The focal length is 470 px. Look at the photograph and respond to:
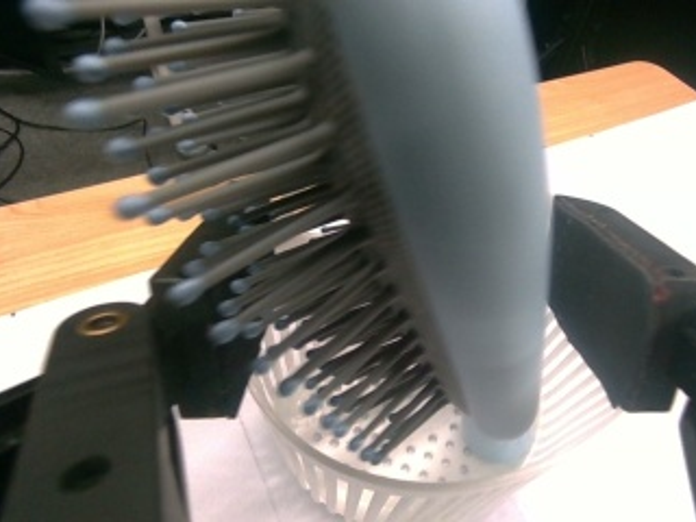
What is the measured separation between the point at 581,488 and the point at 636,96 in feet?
1.291

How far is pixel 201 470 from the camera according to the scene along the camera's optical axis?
20.3cm

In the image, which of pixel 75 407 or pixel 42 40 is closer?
pixel 75 407

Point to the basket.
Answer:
[383,494]

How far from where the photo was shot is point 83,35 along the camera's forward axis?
1.550 metres

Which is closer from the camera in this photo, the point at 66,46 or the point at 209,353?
the point at 209,353

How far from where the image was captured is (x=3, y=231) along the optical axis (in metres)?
0.299

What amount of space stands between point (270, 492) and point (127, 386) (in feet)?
0.504

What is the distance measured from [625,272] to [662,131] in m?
0.380

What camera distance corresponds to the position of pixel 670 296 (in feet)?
0.250

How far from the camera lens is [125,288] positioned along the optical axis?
25.6 centimetres

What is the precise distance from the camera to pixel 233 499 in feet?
0.644

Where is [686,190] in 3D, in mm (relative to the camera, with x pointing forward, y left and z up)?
(333, -255, 53)

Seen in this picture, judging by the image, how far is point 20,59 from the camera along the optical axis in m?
1.377

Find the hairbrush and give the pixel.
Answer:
(438, 196)

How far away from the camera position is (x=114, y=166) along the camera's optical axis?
49.73 inches

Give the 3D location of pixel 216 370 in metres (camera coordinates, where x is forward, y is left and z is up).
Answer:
(0.088, 0.024, -0.020)

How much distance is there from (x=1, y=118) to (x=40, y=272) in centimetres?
137.6

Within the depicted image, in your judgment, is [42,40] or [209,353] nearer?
[209,353]
